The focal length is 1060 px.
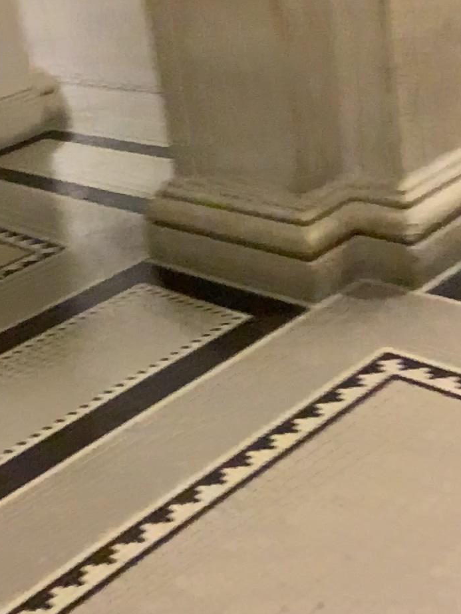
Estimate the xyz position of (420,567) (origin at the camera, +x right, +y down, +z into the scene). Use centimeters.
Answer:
(35, 48, 202)

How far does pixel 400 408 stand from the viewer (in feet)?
8.25

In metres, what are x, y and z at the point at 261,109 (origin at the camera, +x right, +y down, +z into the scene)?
(0.09, -0.57, 3.03)

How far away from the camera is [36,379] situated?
9.45 ft

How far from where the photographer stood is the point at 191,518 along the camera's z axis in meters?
2.24

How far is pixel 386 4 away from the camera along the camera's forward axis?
2.96 metres

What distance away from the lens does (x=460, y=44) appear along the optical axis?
2.96 meters

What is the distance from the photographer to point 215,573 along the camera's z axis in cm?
208

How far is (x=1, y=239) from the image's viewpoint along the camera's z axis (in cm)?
387

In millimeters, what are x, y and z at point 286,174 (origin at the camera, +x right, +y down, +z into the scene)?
(162, -389, 3112)

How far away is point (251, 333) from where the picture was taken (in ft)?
9.68

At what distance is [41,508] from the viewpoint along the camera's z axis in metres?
2.34
